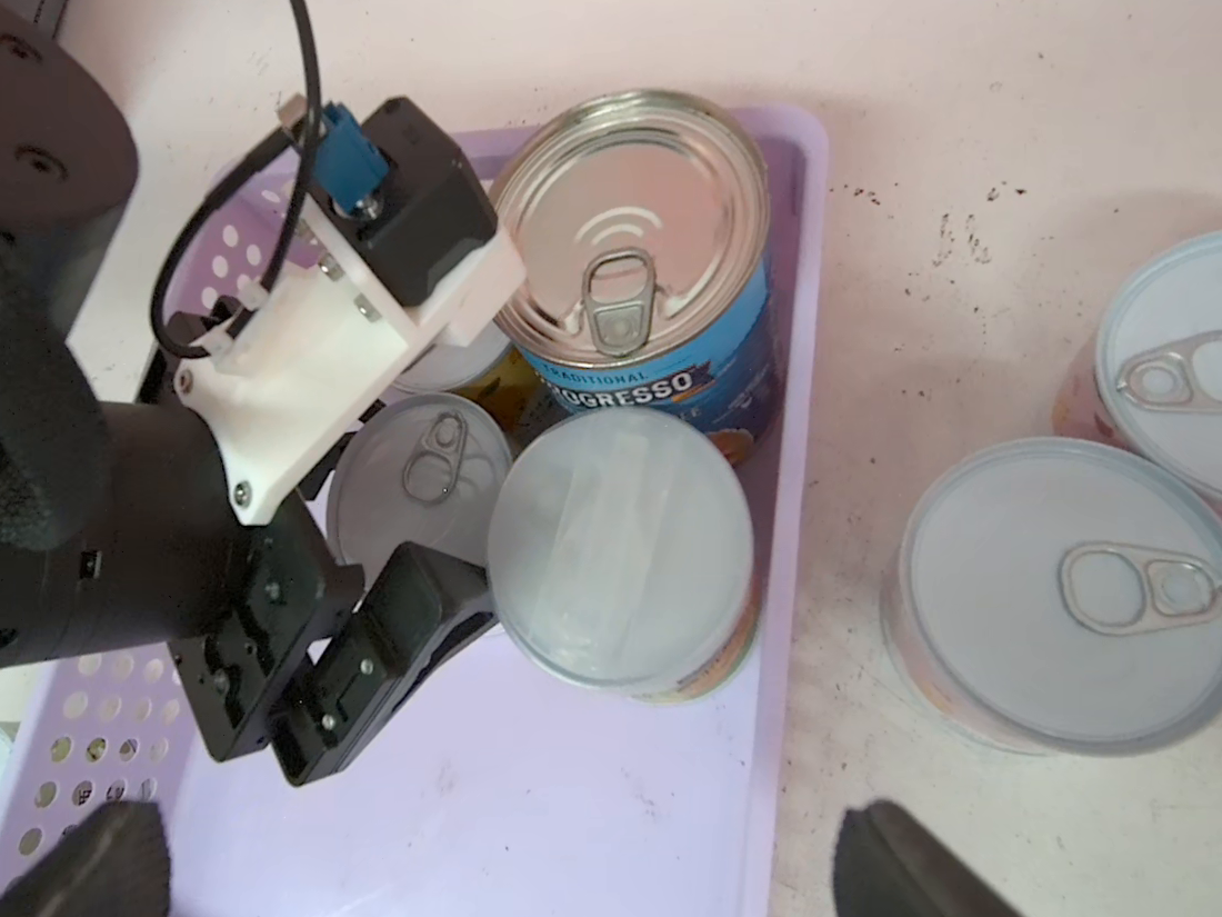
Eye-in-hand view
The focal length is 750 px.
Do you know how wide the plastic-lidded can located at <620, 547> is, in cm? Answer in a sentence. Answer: The breadth of the plastic-lidded can located at <620, 547> is about 7.7 centimetres.
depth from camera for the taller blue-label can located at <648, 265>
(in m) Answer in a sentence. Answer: The taller blue-label can located at <648, 265> appears at a camera distance of 0.212 metres.
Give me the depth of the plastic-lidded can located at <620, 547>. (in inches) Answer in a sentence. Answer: The estimated depth of the plastic-lidded can located at <620, 547> from the camera is 8.3 inches.
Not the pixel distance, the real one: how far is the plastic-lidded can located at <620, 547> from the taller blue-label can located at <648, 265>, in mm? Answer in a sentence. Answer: distance from the plastic-lidded can located at <620, 547> to the taller blue-label can located at <648, 265> is roughly 75 millimetres
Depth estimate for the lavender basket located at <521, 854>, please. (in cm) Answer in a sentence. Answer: The depth of the lavender basket located at <521, 854> is 27.3 centimetres.
